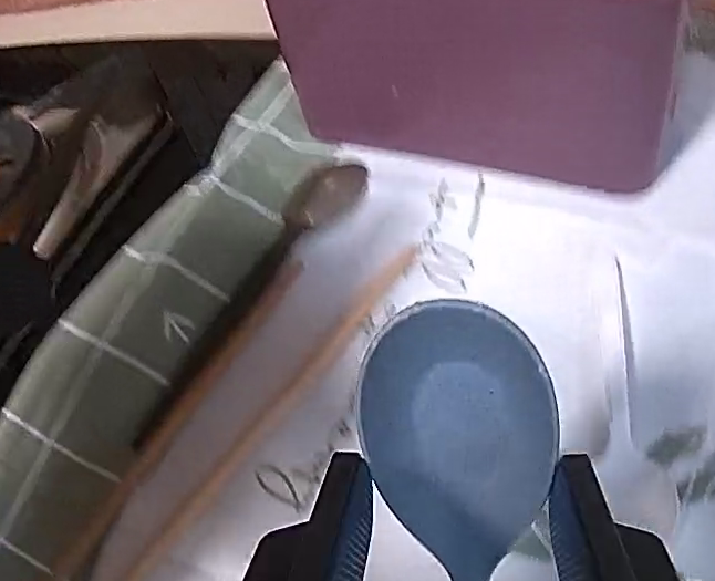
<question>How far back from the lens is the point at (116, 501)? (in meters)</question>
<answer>approximately 0.241 m</answer>
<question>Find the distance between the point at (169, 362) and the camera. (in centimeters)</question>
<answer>approximately 27.9 cm</answer>
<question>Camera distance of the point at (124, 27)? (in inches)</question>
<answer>approximately 20.1 in</answer>
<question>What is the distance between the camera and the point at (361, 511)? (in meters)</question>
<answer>approximately 0.112 m</answer>
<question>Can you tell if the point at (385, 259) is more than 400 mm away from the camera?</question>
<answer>no</answer>
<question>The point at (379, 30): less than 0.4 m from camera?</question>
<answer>yes</answer>
